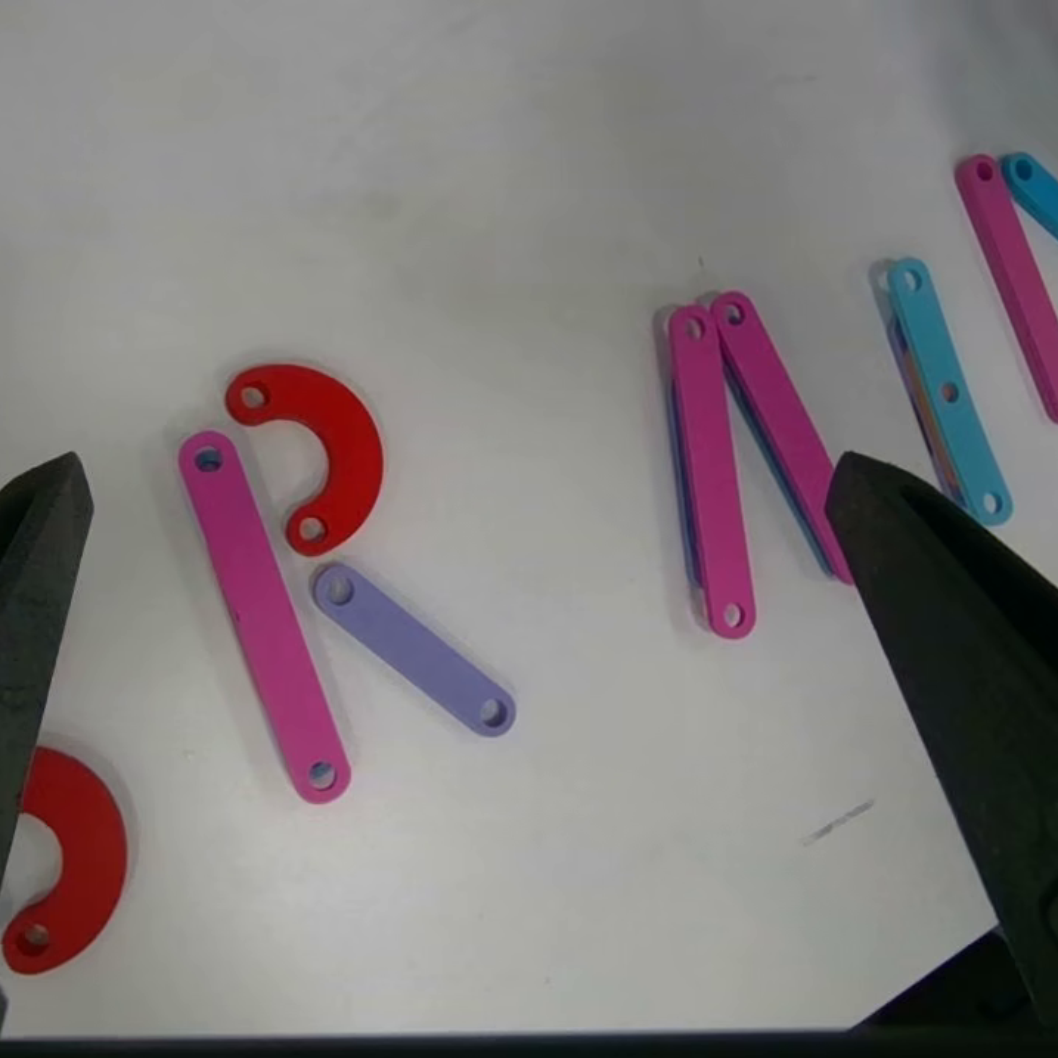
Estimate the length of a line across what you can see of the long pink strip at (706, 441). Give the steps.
Actual size: about 13.1 cm
Opposite edges: (688, 305), (732, 637)
Size in the image = sqrt((732 - 688)^2 + (637 - 305)^2) = 335 px
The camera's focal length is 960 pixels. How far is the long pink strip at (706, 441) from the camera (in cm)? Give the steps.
Distance = focal length * actual size / size in the image = 960 * 13.1 / 335 = 37.5 cm
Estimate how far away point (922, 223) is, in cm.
41.8
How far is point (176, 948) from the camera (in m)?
0.313
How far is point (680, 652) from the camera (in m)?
0.369
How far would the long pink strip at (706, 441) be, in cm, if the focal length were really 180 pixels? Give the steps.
Distance = focal length * actual size / size in the image = 180 * 13.1 / 335 = 7.0 cm
